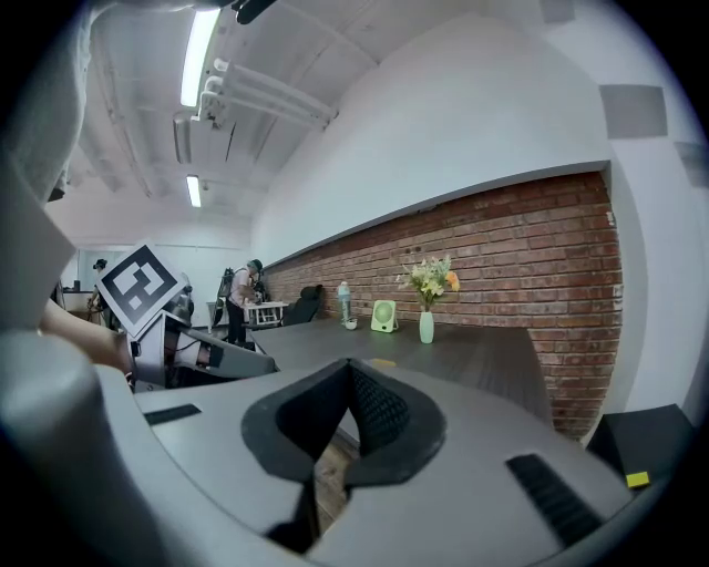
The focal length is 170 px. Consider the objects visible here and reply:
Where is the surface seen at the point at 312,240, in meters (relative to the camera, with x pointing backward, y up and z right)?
(-1.632, 0.385, -0.415)

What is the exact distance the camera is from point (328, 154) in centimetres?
145.7

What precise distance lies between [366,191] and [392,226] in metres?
0.32

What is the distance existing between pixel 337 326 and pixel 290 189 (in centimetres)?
205.9

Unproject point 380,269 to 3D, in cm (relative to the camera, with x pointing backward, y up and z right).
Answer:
(-119.9, 6.9, 19.0)

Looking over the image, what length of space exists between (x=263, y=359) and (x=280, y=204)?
277.1cm

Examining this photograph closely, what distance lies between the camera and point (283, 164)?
2.46m

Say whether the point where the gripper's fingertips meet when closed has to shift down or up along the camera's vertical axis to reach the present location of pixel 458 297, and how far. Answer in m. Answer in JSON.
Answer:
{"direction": "down", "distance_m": 0.045}

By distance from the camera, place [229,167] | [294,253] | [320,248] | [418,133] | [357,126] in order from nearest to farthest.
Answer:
1. [418,133]
2. [357,126]
3. [320,248]
4. [294,253]
5. [229,167]

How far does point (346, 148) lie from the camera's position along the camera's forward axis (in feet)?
4.13

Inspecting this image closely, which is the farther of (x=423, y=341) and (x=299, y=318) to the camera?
(x=299, y=318)

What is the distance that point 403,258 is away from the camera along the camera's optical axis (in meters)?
1.06

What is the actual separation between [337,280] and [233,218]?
4.27 m

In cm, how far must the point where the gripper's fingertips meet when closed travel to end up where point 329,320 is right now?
113.1

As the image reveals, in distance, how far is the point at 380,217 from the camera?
3.393ft

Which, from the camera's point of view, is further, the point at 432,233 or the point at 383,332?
the point at 432,233

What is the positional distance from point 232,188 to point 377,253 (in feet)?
12.10

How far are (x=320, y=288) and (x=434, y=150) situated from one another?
1470 mm

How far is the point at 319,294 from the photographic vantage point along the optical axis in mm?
1648

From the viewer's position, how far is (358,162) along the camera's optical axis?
1154 millimetres

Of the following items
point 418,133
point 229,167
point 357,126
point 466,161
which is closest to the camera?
point 466,161

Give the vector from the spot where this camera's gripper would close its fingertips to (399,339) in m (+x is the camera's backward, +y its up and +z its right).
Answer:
(-0.594, -0.213, 0.206)

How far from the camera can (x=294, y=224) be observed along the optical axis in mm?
1981

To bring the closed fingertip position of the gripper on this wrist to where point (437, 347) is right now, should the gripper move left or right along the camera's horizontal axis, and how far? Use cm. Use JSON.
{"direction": "right", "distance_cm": 31.8}

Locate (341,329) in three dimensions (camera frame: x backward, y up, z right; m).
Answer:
(-0.939, -0.290, -0.072)

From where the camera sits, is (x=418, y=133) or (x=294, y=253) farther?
(x=294, y=253)

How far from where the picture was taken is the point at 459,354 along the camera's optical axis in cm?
47.7
